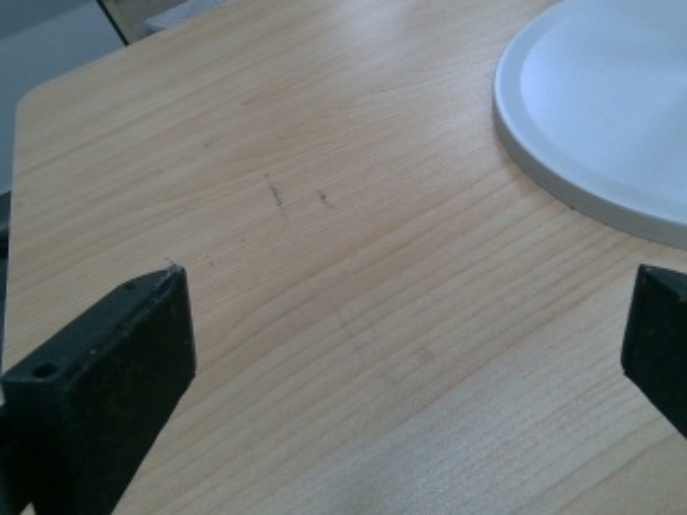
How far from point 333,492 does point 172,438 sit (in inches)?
2.64

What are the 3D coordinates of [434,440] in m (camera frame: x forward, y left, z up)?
(0.153, -0.030, -0.061)

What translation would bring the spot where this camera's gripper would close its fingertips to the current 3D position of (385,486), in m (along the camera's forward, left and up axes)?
(0.036, -0.001, -0.066)

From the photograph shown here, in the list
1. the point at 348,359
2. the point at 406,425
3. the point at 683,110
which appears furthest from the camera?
the point at 683,110

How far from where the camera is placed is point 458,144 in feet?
0.78

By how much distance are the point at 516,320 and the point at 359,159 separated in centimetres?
12.2

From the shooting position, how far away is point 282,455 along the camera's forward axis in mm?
163

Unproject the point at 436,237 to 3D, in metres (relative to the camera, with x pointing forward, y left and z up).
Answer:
(0.205, -0.041, 0.009)

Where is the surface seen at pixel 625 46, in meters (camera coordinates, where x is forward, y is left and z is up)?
(0.236, -0.146, 0.110)

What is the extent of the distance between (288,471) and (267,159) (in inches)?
6.75

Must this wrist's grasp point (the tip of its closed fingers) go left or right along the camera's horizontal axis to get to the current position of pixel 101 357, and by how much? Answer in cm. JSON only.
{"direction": "left", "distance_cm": 4.8}

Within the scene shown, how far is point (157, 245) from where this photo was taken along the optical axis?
0.25 metres

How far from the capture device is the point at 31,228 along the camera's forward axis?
285mm

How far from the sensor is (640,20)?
246 millimetres

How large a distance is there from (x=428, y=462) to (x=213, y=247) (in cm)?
14.5

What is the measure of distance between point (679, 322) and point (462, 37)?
268 mm

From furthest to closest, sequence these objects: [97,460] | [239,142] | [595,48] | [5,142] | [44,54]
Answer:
[5,142] > [44,54] > [239,142] > [595,48] > [97,460]

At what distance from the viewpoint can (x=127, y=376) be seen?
0.07 m

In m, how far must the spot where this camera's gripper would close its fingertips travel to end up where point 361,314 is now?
0.08

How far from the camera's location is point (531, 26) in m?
0.27

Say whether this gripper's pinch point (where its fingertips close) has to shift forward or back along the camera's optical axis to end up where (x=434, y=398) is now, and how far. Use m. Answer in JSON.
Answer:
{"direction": "forward", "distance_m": 0.049}

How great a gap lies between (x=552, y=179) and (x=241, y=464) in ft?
0.55

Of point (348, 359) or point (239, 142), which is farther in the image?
point (239, 142)

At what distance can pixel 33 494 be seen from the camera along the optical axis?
63 mm

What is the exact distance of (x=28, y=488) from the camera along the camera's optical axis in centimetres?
6.2

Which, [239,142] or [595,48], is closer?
[595,48]

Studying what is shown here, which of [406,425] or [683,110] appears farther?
[683,110]
